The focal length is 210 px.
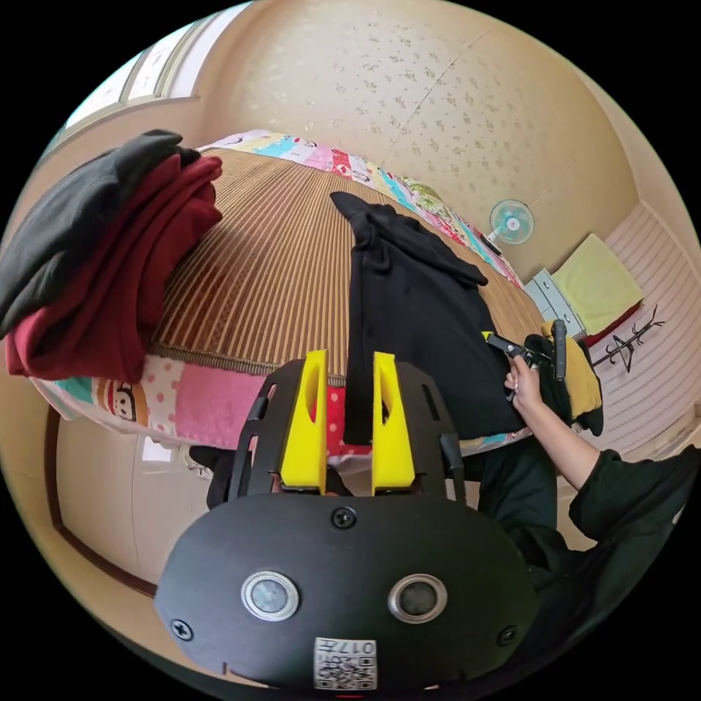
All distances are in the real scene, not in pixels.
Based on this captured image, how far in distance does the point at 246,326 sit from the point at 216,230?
302 mm

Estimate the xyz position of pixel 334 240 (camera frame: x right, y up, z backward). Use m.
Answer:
(-0.059, 0.327, -0.518)

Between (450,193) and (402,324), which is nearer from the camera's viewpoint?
(402,324)

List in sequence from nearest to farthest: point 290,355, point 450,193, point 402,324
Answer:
point 290,355 → point 402,324 → point 450,193

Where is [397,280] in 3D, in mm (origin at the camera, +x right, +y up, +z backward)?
(114, 211, -525)

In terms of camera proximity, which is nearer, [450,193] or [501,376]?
[501,376]

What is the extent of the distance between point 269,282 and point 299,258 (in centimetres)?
11.2

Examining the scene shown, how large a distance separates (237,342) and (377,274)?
1.228 ft

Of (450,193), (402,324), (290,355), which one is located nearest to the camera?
(290,355)

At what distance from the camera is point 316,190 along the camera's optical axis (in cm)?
67.0

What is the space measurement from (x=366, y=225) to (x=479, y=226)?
2523mm

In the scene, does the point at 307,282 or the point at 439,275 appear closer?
the point at 307,282

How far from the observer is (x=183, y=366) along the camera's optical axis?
0.235m

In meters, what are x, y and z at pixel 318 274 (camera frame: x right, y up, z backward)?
(-0.081, 0.184, -0.424)

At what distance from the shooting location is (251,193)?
494 millimetres

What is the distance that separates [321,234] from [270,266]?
22.0 centimetres

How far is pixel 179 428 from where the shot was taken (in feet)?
0.678

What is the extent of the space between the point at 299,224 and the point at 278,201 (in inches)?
5.93

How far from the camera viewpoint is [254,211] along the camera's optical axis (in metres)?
0.452

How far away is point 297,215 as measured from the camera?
51.9 centimetres

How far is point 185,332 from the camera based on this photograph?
25.1cm

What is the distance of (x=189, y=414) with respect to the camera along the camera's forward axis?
21.8 centimetres

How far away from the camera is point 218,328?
0.279m
